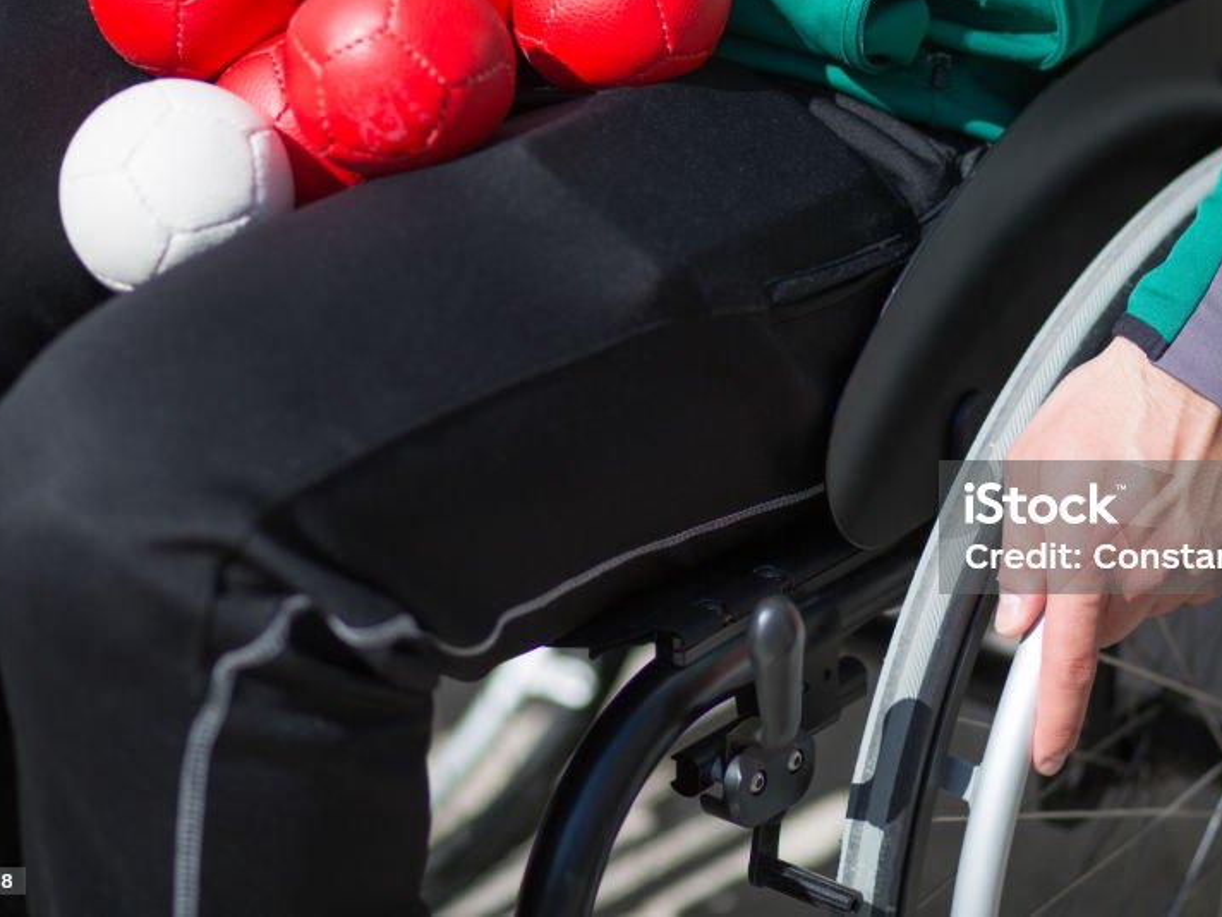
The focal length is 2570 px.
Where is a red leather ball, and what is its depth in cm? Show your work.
Location: (397, 66)
Endpoints: (287, 81), (514, 54)
Size in pixels = √((514 - 287)² + (81 - 54)²) = 229 px
Physical size ≈ 8.2 cm
Distance from the camera = focal length · physical size / size in pixels = 2570 · 8.2 / 229 = 92.0 cm
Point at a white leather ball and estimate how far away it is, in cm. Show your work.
Location: (167, 179)
Endpoints: (64, 227), (272, 129)
Size in pixels = √((272 - 64)² + (227 - 129)²) = 230 px
Physical size ≈ 8.3 cm
Distance from the camera = focal length · physical size / size in pixels = 2570 · 8.3 / 230 = 92.7 cm
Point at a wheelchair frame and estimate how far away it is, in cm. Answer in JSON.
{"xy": [828, 567], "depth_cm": 101.7}
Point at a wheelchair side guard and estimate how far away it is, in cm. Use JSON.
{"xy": [1034, 244], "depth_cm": 102.2}
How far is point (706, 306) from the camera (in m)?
0.925
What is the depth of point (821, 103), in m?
1.035
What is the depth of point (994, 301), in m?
1.008
